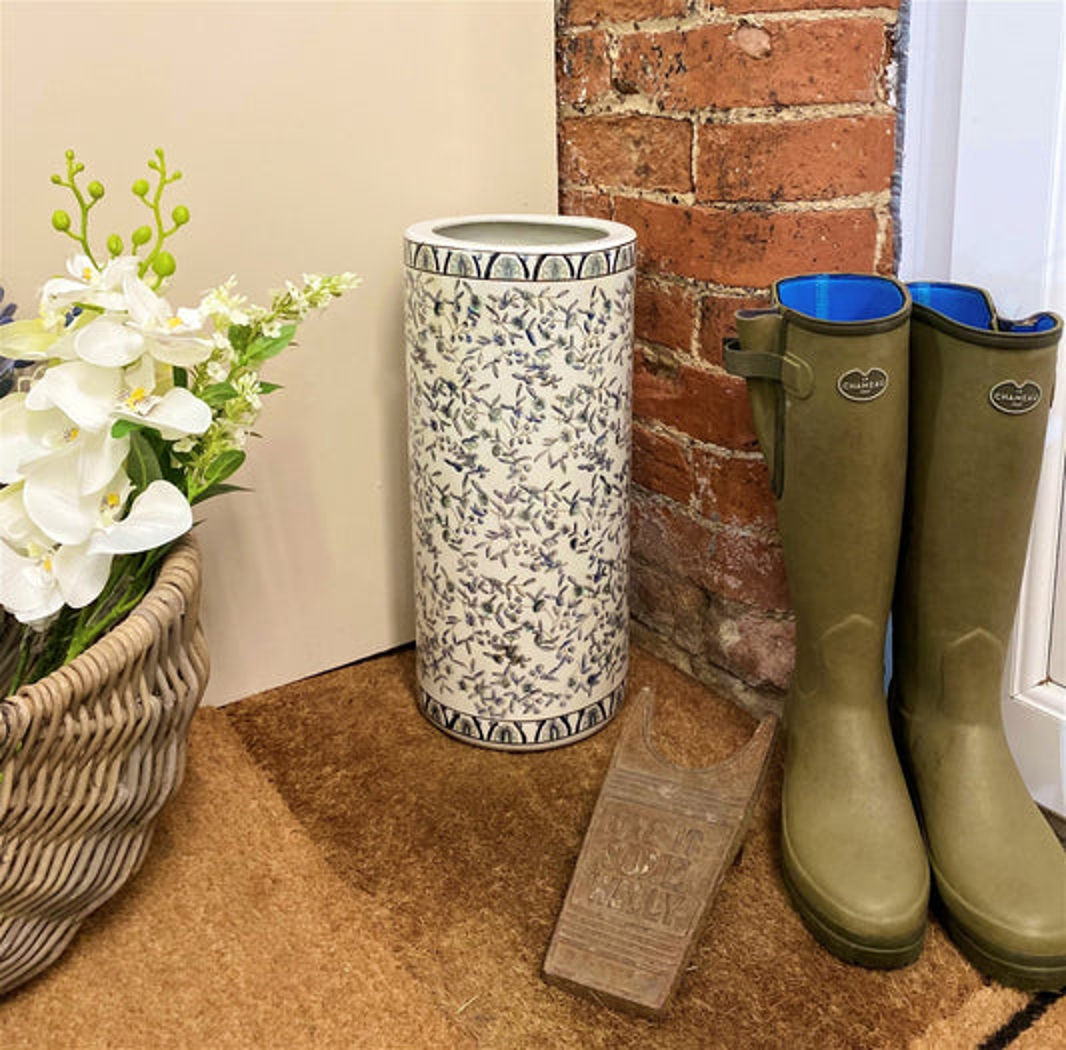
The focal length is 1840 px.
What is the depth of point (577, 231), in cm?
144.5
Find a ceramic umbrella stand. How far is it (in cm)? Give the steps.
Position in the image: (519, 473)
Edges: (519, 217), (523, 749)
Span in pixels = √((523 - 519)² + (749 - 217)²) = 532 px
Physical span ≈ 40.1 cm
Distance from the camera = focal length × physical span / span in pixels = 1840 × 40.1 / 532 = 138.7 cm
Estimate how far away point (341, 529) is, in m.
1.527
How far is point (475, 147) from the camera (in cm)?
149.2
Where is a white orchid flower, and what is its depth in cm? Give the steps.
Position in the image: (119, 399)
Edges: (35, 385), (211, 415)
Span in pixels = √((211 - 35)² + (415 - 385)²) = 179 px
Physical span ≈ 10.8 cm
Distance from the camera = focal length × physical span / span in pixels = 1840 × 10.8 / 179 = 111.0 cm
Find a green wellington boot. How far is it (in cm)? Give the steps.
Position in the image: (841, 599)
Edges: (823, 275), (865, 965)
Span in pixels = √((865 - 823)² + (965 - 275)²) = 691 px
Physical span ≈ 46.7 cm
Distance from the camera = focal length × physical span / span in pixels = 1840 × 46.7 / 691 = 124.4 cm
